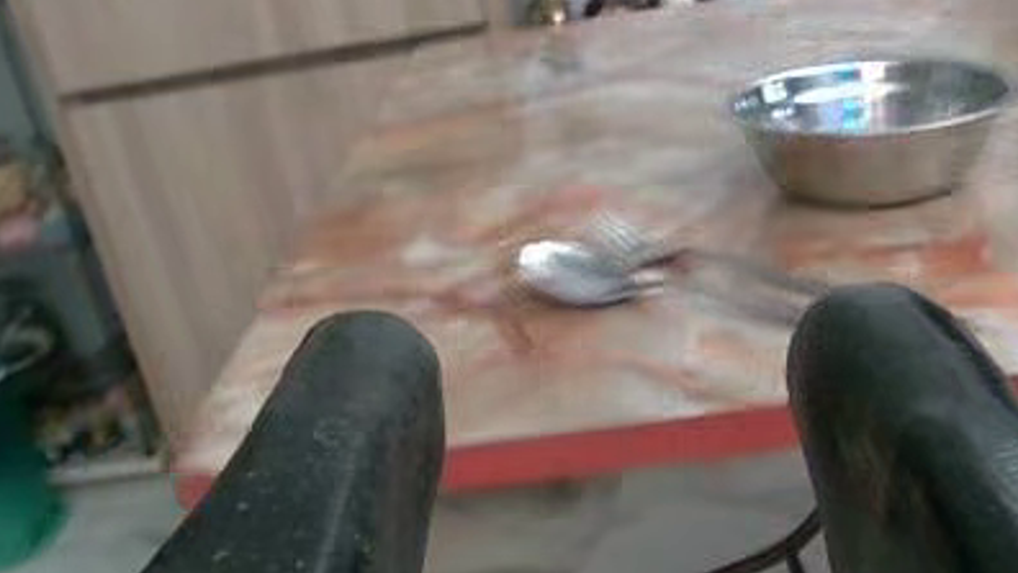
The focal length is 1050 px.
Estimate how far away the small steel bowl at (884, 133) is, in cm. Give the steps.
True size ≈ 11.2 cm
Opposite edges: (746, 133), (988, 133)
Size in pixels = 988 - 746 = 242 px
Distance = focal length * true size / size in pixels = 1050 * 11.2 / 242 = 48.6 cm
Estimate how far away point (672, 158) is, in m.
0.625
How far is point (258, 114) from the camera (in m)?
1.304
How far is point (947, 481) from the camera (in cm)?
7.1
